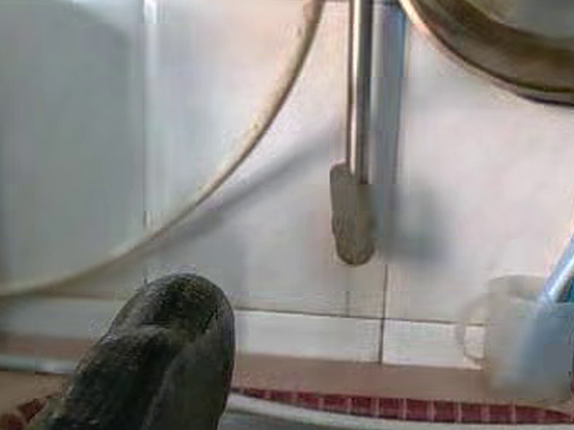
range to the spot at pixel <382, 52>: 49.6cm
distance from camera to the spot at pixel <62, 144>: 53.8cm
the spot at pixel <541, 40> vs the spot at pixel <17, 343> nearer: the spot at pixel <541, 40>
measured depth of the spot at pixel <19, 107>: 53.8cm
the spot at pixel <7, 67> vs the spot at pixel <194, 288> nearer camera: the spot at pixel <194, 288>
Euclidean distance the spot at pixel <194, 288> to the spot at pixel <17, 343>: 49.6cm
